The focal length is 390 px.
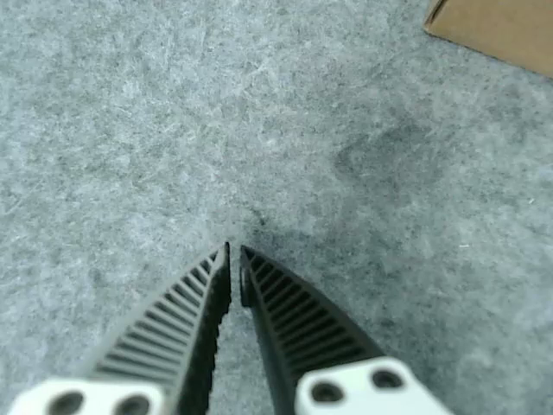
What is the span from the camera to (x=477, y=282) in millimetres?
153

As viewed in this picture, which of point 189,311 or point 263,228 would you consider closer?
point 189,311

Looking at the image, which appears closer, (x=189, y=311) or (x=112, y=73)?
(x=189, y=311)

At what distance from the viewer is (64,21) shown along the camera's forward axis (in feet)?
0.52

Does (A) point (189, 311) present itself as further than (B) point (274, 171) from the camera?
No

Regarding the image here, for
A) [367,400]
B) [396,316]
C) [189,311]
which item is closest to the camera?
[367,400]

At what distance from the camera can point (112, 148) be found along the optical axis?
0.505ft

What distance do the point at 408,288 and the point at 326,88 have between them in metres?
0.08

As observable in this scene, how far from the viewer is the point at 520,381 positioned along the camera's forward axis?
0.15 metres

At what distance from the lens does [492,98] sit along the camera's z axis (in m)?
0.16

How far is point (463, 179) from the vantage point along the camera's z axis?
0.507 feet

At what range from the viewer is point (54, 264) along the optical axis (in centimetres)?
15.2

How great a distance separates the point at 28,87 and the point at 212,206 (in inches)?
3.39

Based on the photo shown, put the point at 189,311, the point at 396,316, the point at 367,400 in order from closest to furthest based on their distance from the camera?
1. the point at 367,400
2. the point at 189,311
3. the point at 396,316

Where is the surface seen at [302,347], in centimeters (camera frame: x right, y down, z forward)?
(0.8, 3.1, 8.7)

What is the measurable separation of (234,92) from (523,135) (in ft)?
0.38

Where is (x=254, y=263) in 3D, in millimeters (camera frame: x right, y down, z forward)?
(-4, 18, 123)

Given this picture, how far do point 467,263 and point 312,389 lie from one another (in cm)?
10.7

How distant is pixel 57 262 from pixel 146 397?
0.327 feet

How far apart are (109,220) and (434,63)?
14.2 centimetres

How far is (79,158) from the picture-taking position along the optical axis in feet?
0.50

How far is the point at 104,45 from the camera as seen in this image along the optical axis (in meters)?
0.16

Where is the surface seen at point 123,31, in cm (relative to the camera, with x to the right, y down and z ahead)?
(-5.7, -7.0, 15.7)
